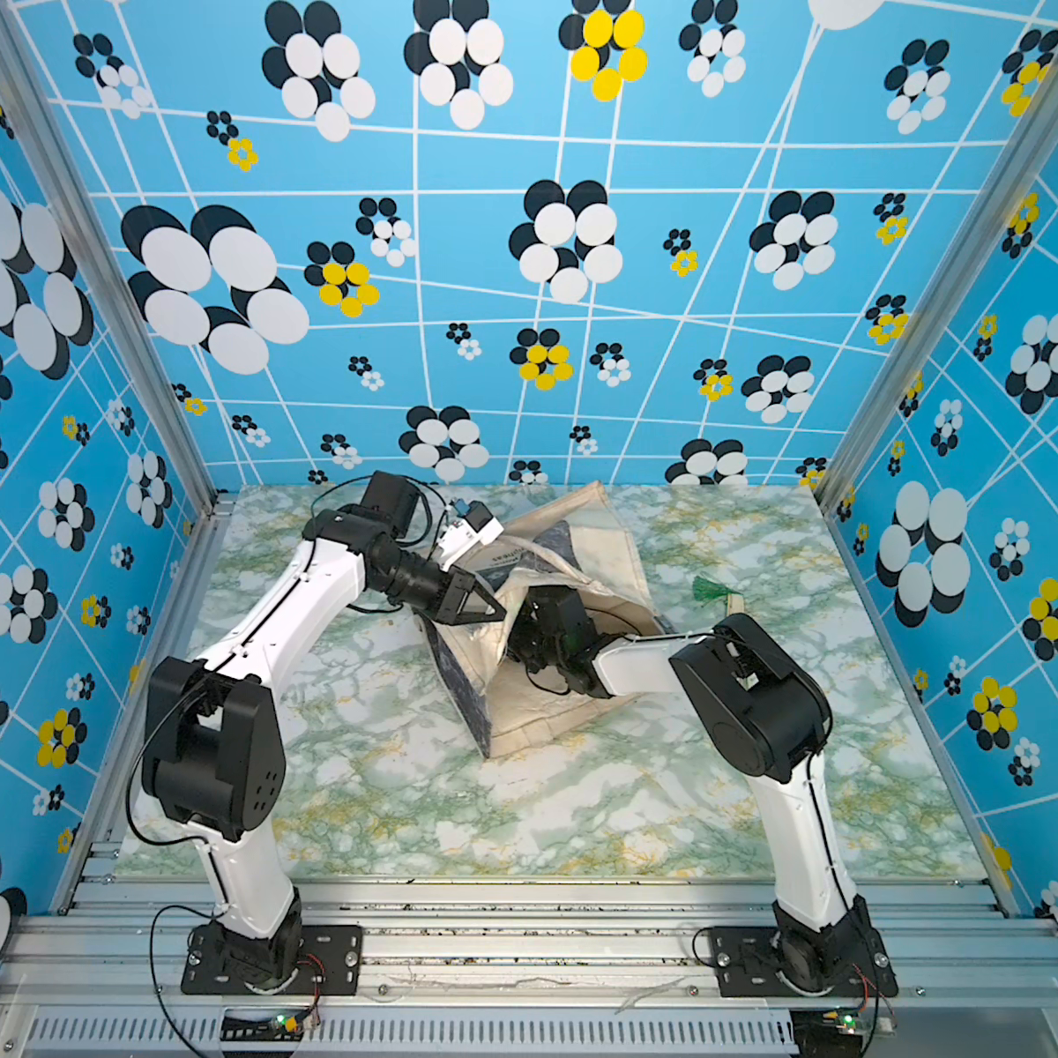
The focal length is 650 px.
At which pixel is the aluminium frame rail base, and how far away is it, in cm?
(450, 967), 76.3 cm
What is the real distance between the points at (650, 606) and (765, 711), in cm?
27.5
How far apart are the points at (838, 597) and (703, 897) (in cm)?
52.6
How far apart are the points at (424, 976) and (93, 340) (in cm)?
94.4
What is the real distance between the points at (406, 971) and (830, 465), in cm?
108.1
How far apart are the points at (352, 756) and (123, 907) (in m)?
0.33
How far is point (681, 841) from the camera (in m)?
0.84
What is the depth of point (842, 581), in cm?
111.1
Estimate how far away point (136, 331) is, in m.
0.97
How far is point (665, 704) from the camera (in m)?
0.96
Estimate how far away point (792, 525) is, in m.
1.19
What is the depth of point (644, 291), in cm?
96.6
